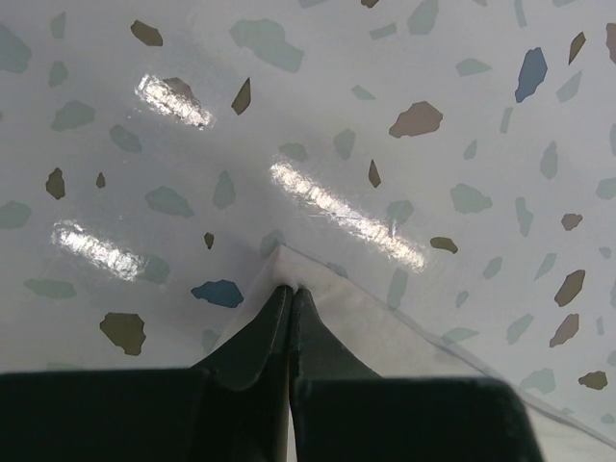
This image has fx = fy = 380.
The surface at [348, 30] and the surface at [447, 221]: which one is nearer to the camera? -> the surface at [348, 30]
The surface at [401, 146] and the surface at [546, 260]: which one is nearer to the camera? -> the surface at [401, 146]
The surface at [294, 242] and the surface at [153, 81]: which one is nearer to the camera? -> the surface at [153, 81]
How far is the surface at [325, 39] from me, looking through this camera, in centimetres? No need to be exact. -> 13 cm
